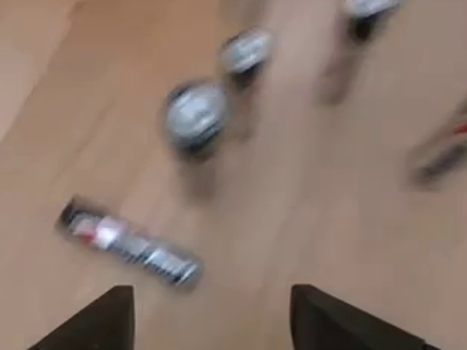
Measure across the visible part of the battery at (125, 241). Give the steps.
True size ≈ 4.7 cm
Edge pixels: (62, 210), (198, 278)
Apparent size = sqrt((198 - 62)^2 + (278 - 210)^2) = 152 px
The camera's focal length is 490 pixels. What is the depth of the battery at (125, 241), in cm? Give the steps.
Depth = focal length * true size / apparent size = 490 * 4.7 / 152 = 15.2 cm
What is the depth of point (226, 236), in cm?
14.3
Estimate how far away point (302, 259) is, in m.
0.140
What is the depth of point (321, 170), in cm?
14.5
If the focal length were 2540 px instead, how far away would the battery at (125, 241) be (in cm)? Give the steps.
Depth = focal length * true size / apparent size = 2540 * 4.7 / 152 = 78.5 cm
